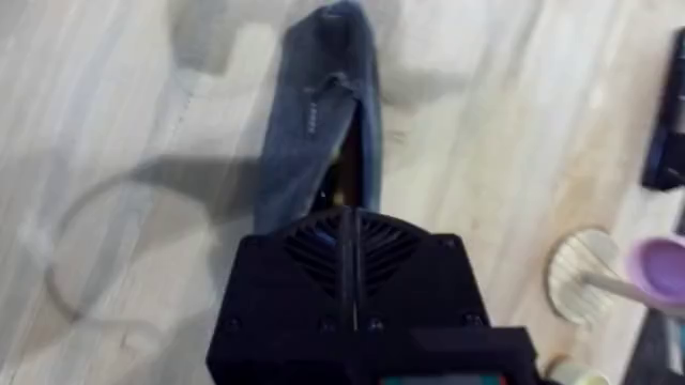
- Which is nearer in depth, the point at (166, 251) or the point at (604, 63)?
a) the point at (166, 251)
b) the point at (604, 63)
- a
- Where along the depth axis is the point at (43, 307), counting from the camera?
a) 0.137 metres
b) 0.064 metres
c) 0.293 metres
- c
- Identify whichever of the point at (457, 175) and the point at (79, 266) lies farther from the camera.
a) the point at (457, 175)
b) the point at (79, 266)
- a
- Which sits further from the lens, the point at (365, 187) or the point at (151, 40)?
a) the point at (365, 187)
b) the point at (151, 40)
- b
